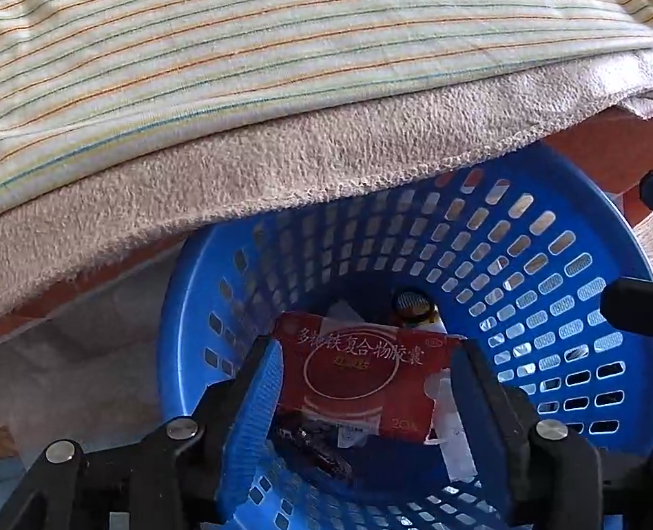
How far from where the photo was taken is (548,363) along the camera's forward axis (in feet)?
0.91

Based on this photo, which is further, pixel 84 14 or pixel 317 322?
pixel 317 322

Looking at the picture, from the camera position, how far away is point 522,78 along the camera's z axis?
14.6 cm

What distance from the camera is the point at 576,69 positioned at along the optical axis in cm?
14.8

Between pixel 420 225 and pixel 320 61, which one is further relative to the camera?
pixel 420 225

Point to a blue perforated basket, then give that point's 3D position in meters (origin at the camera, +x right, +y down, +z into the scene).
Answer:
[569,288], at (0.157, 0.017, 0.245)

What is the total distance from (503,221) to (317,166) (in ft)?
0.60

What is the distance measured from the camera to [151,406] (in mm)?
373

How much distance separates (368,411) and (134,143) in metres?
0.25

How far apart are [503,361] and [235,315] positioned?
23.3 centimetres

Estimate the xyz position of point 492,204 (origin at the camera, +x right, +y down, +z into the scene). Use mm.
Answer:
(106, -39, 257)

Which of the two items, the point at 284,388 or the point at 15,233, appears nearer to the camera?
the point at 15,233

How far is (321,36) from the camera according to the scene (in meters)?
0.13

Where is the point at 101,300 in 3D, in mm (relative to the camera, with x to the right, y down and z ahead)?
(-231, 39, 392)

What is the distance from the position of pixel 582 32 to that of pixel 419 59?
10.0 cm

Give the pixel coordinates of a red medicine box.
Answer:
[362,377]

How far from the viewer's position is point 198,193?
0.372 ft

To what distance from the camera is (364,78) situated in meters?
0.13

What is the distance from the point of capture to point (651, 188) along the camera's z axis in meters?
0.14

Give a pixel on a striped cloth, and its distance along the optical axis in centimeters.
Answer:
[198,12], 13.0 centimeters
